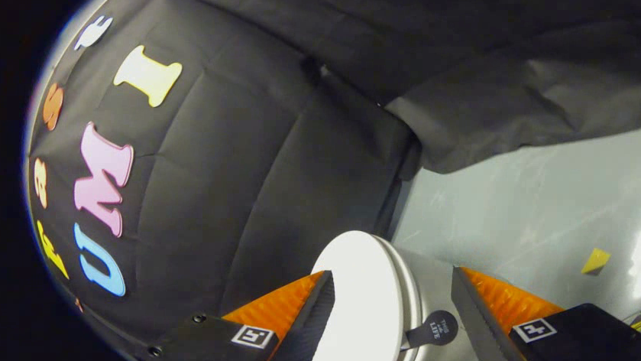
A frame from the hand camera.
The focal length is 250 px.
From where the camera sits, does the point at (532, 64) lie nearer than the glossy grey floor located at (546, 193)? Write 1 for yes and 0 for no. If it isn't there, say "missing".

1

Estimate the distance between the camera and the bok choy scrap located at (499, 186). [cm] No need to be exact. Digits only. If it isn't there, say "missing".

missing

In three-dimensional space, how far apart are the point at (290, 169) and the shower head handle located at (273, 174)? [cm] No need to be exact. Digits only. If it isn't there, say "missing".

missing

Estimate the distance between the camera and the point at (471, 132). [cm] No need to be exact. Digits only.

59

